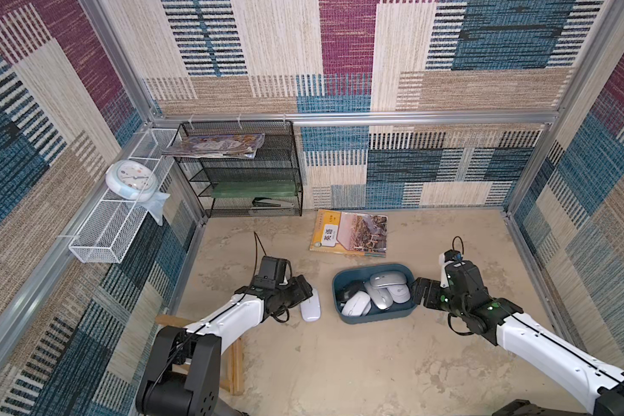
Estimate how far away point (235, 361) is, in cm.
82.6
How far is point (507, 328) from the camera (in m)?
0.566
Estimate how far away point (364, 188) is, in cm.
119.4
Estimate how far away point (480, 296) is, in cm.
65.2
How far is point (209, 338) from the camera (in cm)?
47.4
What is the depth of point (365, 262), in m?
1.080
